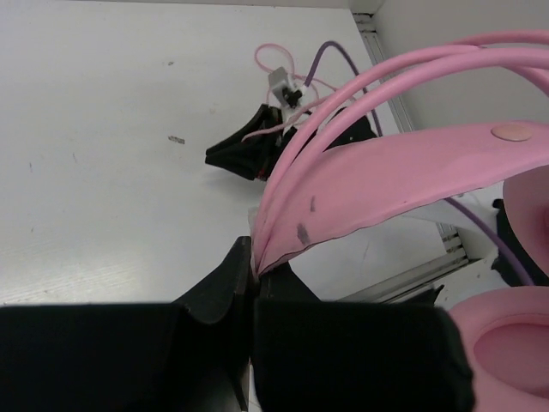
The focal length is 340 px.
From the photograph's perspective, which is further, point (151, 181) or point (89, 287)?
point (151, 181)

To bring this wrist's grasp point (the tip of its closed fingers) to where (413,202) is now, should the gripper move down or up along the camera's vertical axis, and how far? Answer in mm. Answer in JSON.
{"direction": "up", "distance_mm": 19}

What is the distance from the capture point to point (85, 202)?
0.554 meters

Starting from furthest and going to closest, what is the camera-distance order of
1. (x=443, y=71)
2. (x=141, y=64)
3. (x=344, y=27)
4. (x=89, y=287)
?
1. (x=344, y=27)
2. (x=141, y=64)
3. (x=89, y=287)
4. (x=443, y=71)

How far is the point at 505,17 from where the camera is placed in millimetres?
677

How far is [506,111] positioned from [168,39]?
729 millimetres

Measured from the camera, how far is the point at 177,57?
0.687 m

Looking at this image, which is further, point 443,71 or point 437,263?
point 437,263

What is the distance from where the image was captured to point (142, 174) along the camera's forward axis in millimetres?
600

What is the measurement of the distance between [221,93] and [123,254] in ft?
1.237

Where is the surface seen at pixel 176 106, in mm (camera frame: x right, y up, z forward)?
(-192, 200, 657)

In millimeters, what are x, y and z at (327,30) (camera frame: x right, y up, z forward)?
(137, 463, 867)

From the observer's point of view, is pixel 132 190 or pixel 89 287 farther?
pixel 132 190

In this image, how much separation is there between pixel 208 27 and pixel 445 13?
556mm

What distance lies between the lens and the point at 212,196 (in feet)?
2.089

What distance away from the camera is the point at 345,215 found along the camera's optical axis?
0.349 ft

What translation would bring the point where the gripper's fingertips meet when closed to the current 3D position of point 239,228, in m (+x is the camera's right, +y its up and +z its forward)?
(-0.060, -0.020, 0.490)

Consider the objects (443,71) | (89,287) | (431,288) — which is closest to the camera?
(443,71)

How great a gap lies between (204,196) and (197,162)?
2.65 inches

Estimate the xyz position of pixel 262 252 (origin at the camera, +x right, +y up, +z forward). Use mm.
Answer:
(-4, -15, 114)

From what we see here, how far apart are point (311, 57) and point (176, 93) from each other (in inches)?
14.01

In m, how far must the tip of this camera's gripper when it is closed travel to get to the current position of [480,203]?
0.338

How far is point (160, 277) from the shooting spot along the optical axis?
56.6 cm

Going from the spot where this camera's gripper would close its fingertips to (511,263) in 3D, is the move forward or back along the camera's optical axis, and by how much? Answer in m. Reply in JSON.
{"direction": "forward", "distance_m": 0.235}

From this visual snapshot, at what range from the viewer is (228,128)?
687 mm

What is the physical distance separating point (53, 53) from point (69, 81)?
0.060 meters

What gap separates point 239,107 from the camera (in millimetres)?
709
